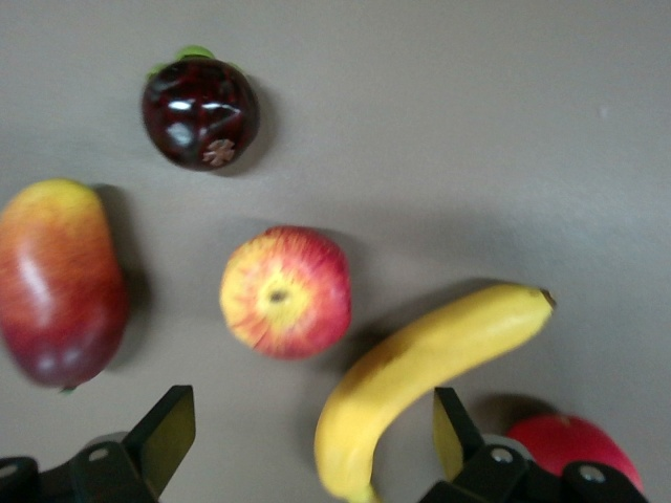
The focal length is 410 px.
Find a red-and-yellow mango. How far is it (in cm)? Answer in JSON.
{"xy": [62, 281], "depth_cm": 21.4}
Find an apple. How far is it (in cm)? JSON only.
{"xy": [285, 292], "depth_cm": 20.3}
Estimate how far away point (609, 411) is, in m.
0.274
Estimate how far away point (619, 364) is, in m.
0.269
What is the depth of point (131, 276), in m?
0.266
